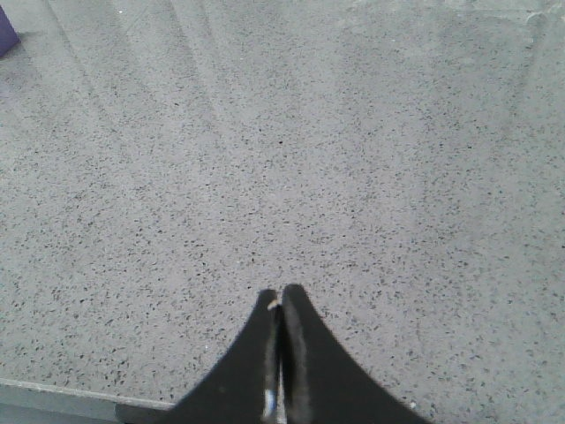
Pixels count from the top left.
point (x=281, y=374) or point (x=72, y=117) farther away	point (x=72, y=117)
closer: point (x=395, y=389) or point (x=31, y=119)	point (x=395, y=389)
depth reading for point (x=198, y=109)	420 mm
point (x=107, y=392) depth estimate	238 mm
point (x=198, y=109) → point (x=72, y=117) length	128 mm
